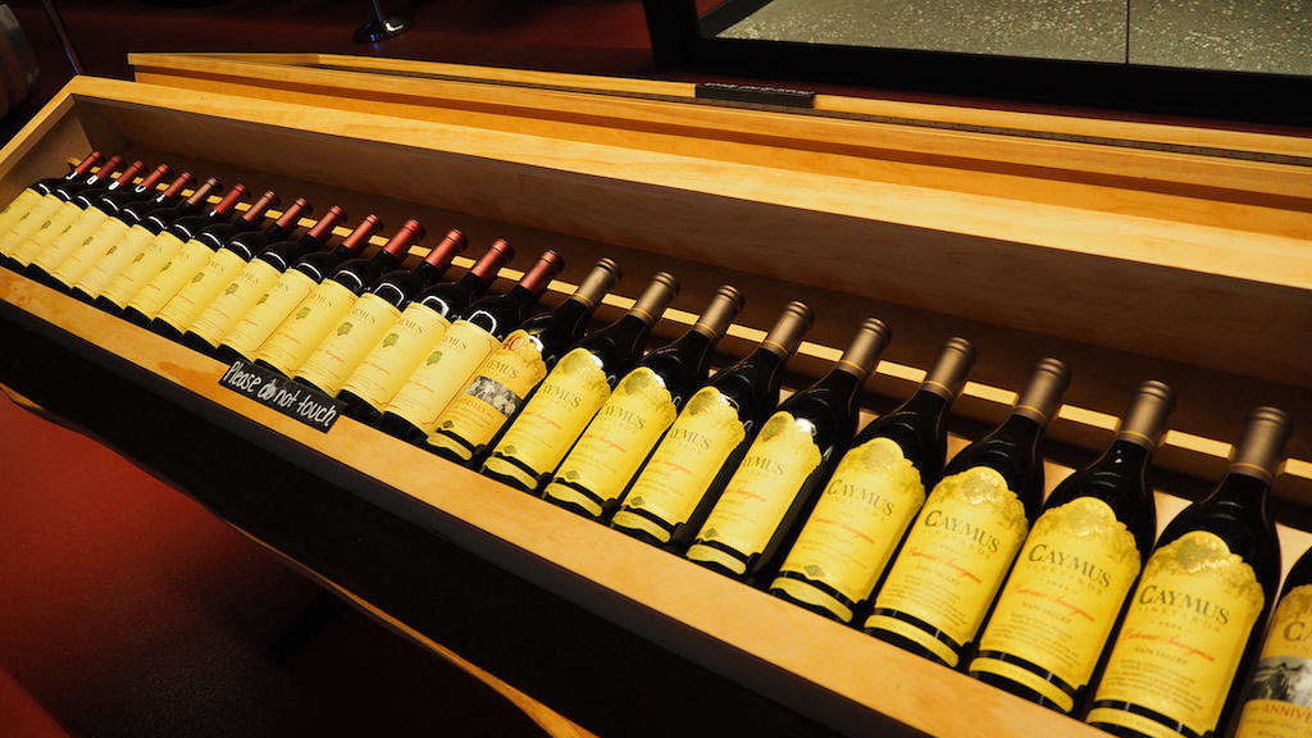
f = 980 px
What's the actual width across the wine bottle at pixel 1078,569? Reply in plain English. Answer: Somewhere near 9.0 cm.
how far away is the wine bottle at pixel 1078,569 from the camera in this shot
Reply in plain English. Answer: Around 76.6 cm.
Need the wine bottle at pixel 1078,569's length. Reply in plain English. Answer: close to 27.0 cm
